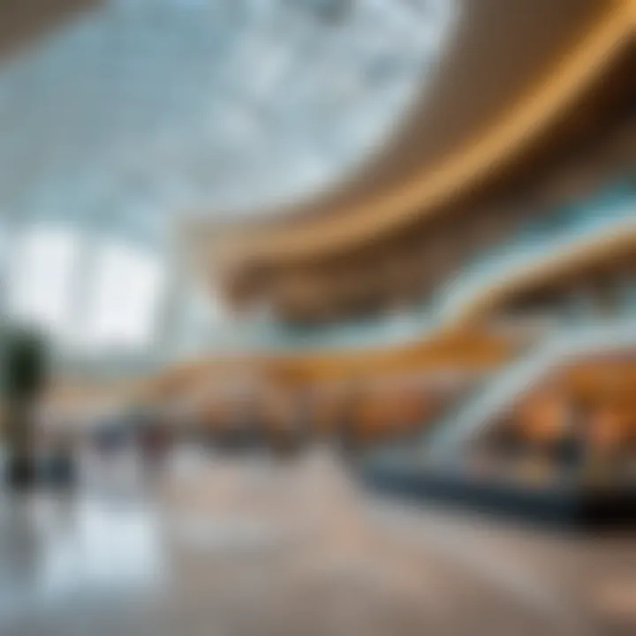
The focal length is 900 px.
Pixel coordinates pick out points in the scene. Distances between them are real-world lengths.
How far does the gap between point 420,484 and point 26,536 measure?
525 centimetres

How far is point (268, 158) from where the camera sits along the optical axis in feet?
93.8

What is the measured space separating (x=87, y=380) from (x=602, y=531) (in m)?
26.2

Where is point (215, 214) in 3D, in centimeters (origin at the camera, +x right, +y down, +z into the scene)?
(-388, -395, 3434)

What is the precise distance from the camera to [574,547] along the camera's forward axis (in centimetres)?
870

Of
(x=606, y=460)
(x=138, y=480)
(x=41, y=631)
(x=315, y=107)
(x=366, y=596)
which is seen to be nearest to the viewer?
(x=41, y=631)

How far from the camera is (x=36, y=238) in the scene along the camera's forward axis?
3578 cm

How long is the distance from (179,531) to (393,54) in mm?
10161

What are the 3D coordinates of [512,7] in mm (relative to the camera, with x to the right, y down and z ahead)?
(2591, -4131, 12008)

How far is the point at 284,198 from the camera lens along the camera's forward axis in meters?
30.6

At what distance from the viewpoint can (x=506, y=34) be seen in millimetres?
12922

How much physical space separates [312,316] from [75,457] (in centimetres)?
1477

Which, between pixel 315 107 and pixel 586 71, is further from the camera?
pixel 315 107

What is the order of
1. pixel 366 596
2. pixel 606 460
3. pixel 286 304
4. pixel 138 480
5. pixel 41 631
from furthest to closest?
pixel 286 304
pixel 138 480
pixel 606 460
pixel 366 596
pixel 41 631

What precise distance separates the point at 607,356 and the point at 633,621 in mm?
8029

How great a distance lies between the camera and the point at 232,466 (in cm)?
2044

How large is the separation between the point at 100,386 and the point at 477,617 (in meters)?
28.4

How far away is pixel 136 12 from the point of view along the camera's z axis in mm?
16203

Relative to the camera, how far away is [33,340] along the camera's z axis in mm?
15805

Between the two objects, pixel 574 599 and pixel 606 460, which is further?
pixel 606 460

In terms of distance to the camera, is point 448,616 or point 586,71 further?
point 586,71

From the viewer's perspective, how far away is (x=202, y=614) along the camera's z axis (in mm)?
6180

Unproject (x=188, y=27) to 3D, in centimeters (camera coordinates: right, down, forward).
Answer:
(-250, -562, 1747)
